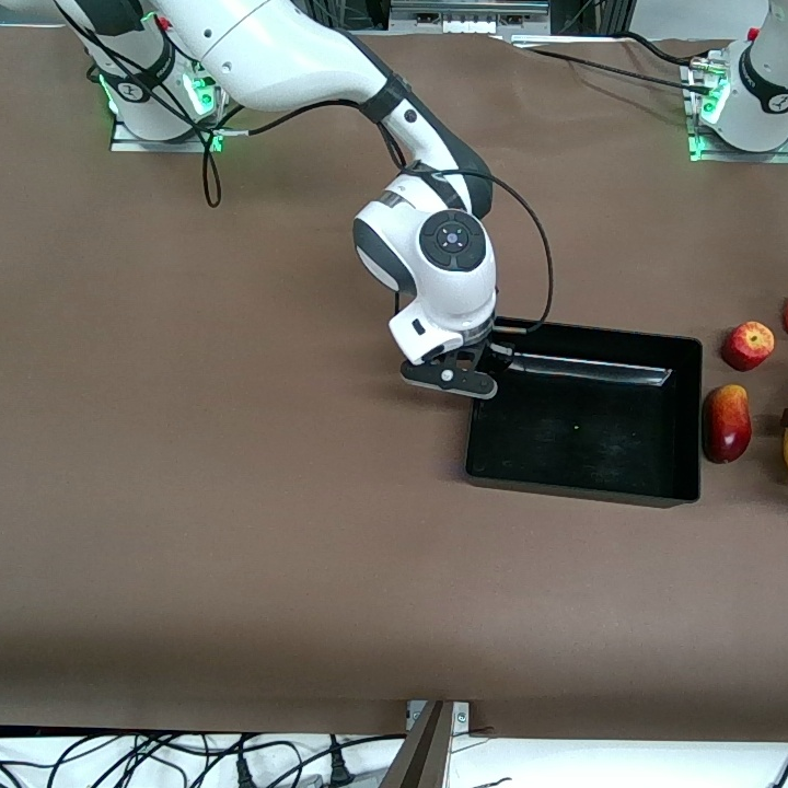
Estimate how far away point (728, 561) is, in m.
1.030
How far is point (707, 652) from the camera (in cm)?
98.7
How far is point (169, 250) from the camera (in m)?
1.192
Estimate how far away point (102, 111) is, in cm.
127.8
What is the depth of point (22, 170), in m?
1.247
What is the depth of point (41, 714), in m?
0.961
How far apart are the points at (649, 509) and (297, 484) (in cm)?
52.4
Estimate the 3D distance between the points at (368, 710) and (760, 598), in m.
0.570
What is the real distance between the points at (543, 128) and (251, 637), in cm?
95.8
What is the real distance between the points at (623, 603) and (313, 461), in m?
0.496
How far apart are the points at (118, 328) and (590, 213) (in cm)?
80.0
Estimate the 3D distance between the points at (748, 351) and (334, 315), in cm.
64.5
